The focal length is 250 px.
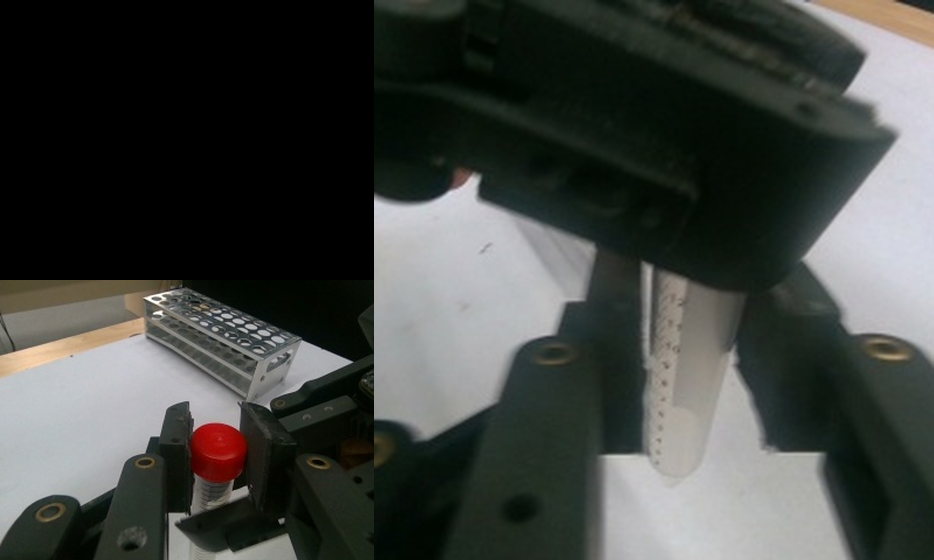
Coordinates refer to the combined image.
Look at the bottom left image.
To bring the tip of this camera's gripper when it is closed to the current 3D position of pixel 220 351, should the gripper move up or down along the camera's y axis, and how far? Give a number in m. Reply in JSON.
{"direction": "up", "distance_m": 0.102}

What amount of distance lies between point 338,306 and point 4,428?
1.051m

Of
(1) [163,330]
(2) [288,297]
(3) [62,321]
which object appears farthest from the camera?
(3) [62,321]

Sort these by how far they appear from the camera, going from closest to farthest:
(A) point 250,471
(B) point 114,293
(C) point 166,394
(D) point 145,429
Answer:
(A) point 250,471, (D) point 145,429, (C) point 166,394, (B) point 114,293

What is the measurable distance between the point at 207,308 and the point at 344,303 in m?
0.734

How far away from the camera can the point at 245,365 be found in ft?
1.121

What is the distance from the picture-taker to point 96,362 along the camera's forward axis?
1.322 feet

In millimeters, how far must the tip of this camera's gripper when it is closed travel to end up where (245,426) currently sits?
15

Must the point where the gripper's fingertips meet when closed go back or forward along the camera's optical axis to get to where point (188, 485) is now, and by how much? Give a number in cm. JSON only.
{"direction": "back", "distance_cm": 2.5}

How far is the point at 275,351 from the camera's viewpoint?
325 mm

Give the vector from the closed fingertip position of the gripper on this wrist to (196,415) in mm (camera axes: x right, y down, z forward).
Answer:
(2, -7, 221)

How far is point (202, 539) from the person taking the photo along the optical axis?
10.1cm

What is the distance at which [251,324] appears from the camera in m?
0.375

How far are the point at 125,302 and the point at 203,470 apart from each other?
2489 mm

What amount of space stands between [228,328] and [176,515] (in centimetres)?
26.4

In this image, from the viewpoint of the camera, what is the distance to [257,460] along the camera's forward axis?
85mm

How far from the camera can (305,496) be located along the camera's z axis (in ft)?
0.214

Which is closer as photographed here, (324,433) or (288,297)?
(324,433)

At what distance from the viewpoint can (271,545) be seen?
0.721 feet

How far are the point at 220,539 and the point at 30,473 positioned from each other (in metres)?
0.225

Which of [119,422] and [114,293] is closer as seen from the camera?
[119,422]

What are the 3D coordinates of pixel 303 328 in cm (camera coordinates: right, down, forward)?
(47.6, -37.6, 102.9)

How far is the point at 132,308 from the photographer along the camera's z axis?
2215 mm

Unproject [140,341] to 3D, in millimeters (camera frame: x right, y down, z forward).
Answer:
(-84, -143, 461)

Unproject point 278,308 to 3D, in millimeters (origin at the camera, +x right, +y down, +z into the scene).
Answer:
(396, -481, 1085)

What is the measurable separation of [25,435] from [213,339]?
285 millimetres
